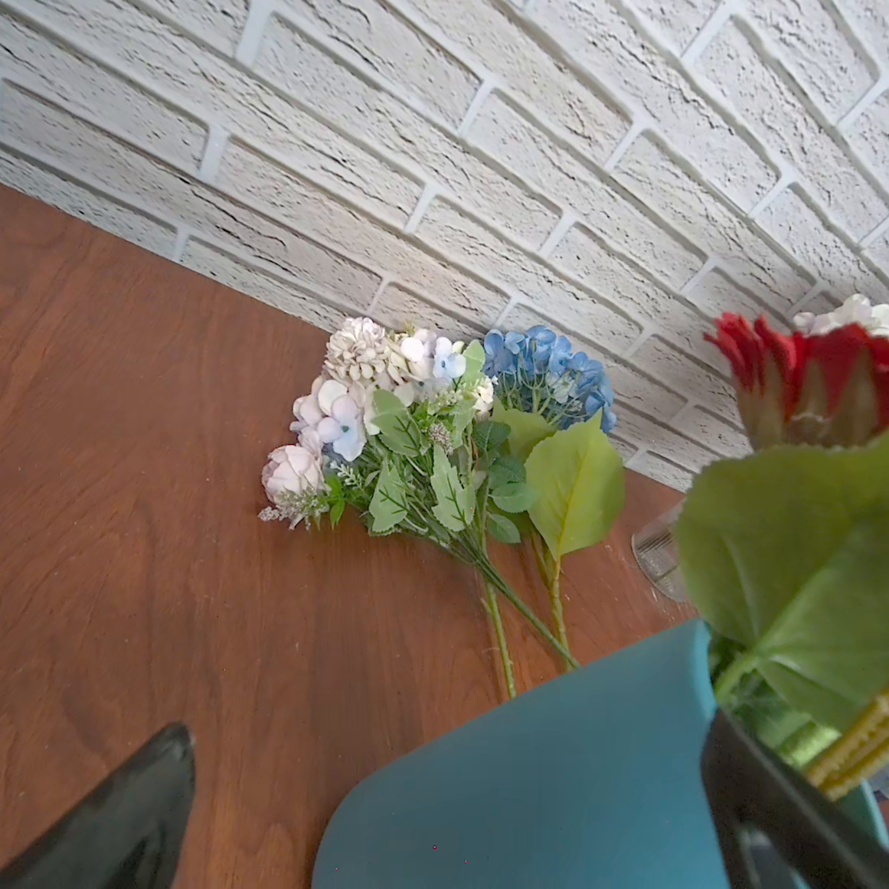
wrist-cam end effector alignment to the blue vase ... 3.2 cm right / 6.9 cm down
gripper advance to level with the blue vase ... 3.1 cm
